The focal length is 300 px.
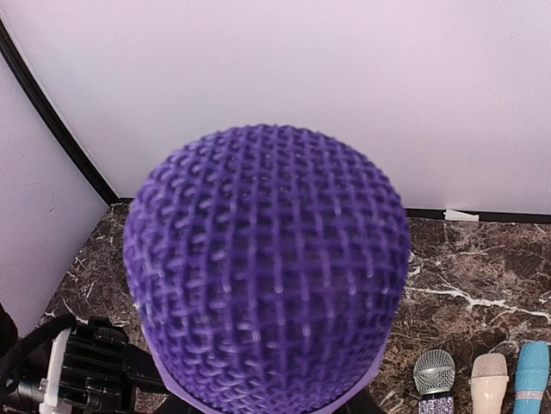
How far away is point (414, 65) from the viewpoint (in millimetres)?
305

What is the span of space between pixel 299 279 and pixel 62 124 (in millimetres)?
792

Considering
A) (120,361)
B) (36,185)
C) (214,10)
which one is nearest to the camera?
(120,361)

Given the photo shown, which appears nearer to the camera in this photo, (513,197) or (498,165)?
(498,165)

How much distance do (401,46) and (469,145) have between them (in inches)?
6.92

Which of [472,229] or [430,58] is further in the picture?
[472,229]

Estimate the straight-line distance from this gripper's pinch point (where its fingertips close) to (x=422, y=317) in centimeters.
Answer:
33.1

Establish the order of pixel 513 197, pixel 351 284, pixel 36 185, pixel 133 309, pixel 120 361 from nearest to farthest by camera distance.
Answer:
pixel 351 284, pixel 120 361, pixel 513 197, pixel 133 309, pixel 36 185

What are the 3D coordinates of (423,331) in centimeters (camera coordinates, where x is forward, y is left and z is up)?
(32.3, -20.2, -16.0)

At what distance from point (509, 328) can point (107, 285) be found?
0.702 m

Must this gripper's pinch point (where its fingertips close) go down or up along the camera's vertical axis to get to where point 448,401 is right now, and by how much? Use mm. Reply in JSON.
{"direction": "down", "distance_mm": 154}

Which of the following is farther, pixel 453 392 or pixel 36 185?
pixel 36 185

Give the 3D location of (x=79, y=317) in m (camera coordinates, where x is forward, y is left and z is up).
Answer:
(0.492, 0.385, -0.225)

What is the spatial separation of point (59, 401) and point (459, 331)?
16.12 inches

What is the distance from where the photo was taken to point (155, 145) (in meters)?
0.562

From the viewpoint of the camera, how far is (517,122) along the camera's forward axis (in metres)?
0.293

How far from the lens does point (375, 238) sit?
1.82 inches

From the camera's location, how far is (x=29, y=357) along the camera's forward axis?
0.133 m

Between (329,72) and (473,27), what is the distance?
0.196 meters

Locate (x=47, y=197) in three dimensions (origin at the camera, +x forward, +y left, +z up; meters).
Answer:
(0.597, 0.549, 0.025)

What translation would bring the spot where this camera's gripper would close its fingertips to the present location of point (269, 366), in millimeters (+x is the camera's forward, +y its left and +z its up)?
(-49, 0, 26)

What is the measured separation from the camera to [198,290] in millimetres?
42

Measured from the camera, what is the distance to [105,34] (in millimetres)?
388

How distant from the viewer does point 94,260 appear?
0.600 meters

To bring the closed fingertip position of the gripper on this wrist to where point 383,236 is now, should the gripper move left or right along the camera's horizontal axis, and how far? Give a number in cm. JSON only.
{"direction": "right", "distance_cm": 1.9}

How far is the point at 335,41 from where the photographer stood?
319 millimetres

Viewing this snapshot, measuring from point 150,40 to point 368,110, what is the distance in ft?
1.131
